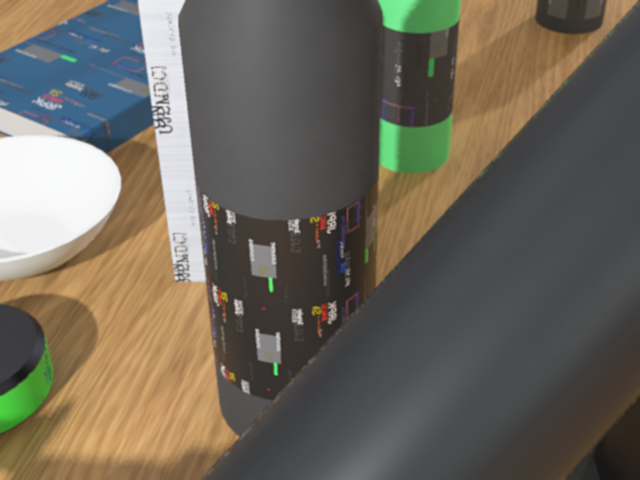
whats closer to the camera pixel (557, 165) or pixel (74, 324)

Pixel (557, 165)

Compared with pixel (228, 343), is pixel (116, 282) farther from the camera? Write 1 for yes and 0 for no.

1

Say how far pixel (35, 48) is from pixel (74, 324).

0.346 metres

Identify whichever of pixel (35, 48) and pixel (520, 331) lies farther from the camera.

Pixel (35, 48)

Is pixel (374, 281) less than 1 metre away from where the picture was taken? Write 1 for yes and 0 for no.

1

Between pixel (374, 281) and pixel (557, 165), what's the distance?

0.271 metres

